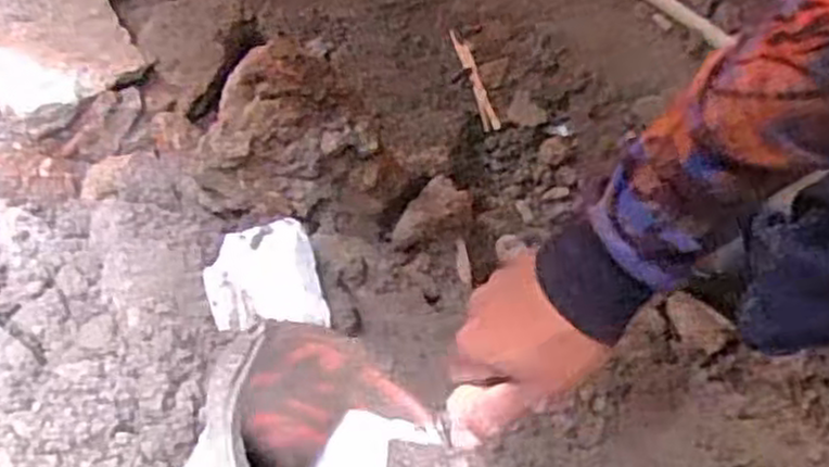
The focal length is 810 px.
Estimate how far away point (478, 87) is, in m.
1.079
